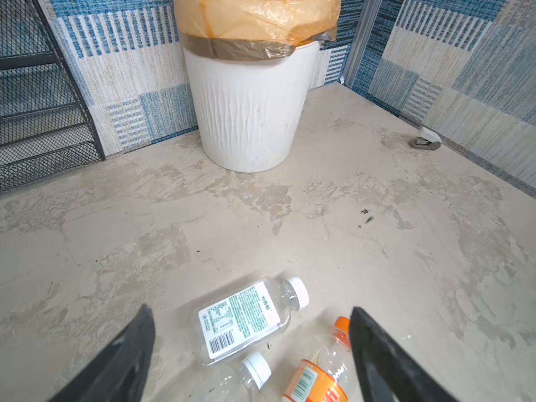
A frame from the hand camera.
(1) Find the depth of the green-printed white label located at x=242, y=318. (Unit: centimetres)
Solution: Around 29.9 centimetres
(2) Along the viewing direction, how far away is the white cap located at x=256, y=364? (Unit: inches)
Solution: Around 10.4 inches
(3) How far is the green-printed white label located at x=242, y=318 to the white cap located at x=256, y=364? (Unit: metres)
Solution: Around 0.048 metres
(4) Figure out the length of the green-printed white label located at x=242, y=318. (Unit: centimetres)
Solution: Around 9.1 centimetres
